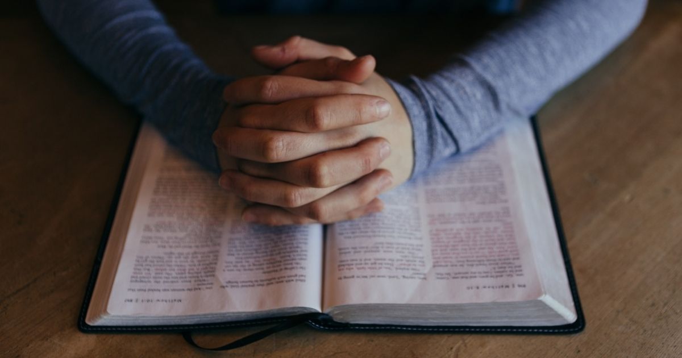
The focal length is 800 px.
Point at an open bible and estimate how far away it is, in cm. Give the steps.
Location: (341, 266)
Edges: (96, 262), (563, 245)
Apparent size = √((563 - 96)² + (262 - 245)²) = 467 px
Physical size ≈ 30.0 cm
Distance from the camera = focal length × physical size / apparent size = 800 × 30.0 / 467 = 51.4 cm
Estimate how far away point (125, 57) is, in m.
0.605
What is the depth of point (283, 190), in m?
0.510
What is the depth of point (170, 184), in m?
0.562
